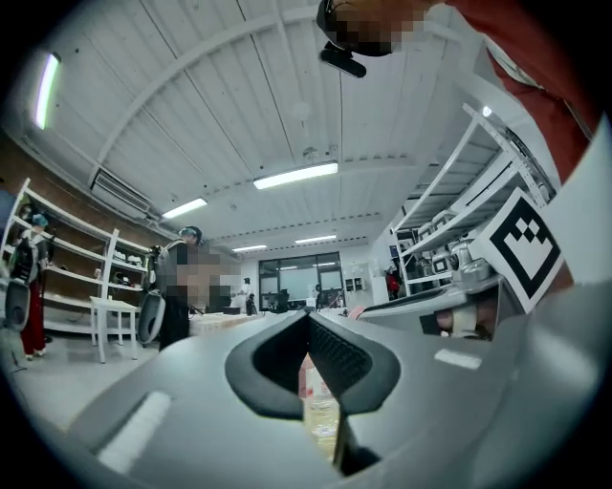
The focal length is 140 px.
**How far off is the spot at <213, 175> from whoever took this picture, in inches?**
86.4 inches.

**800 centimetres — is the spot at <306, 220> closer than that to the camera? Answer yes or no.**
Yes.

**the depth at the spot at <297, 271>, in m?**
5.887 metres.

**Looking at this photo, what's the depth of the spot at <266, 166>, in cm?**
221.9 centimetres.

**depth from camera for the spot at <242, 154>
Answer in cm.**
191.1 centimetres.

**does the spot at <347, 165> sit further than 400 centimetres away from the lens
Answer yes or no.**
No.

